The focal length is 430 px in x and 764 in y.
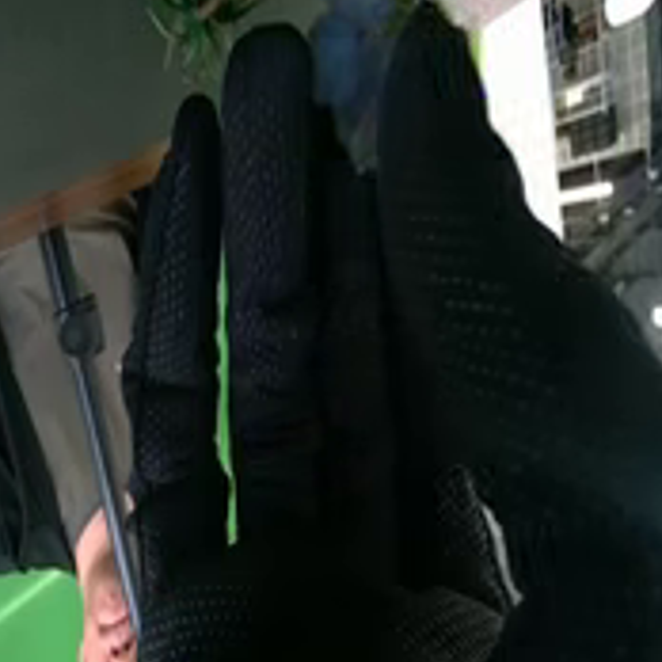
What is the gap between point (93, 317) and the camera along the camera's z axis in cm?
38.0

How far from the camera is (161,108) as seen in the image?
25.8 centimetres

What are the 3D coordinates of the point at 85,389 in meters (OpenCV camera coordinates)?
(-0.221, 0.030, 0.376)

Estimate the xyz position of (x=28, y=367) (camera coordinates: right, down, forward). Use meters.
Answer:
(-0.474, 0.032, 0.651)

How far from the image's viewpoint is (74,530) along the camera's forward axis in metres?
0.72

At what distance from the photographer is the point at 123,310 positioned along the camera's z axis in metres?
0.72

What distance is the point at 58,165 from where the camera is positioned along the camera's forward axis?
237mm

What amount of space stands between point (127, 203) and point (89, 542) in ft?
1.09

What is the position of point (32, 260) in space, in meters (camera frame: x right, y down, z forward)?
(-0.458, -0.061, 0.638)

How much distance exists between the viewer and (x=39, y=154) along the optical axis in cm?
23.0

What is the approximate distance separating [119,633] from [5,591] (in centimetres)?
67.1

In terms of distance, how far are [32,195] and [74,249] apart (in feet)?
1.58

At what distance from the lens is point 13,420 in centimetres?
64.6

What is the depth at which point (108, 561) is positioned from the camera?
71.7 cm

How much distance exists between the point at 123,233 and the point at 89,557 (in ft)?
1.04

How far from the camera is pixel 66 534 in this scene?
2.365 ft
